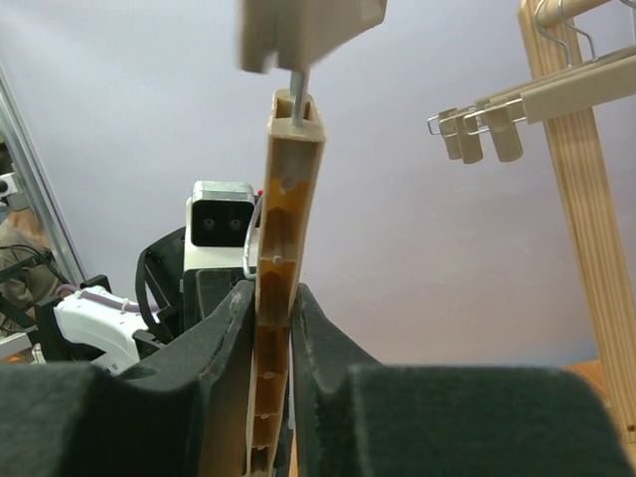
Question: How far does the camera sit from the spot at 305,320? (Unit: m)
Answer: About 0.106 m.

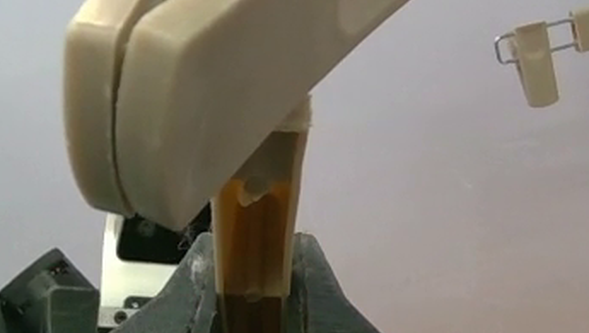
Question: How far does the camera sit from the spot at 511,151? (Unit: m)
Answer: About 0.748 m.

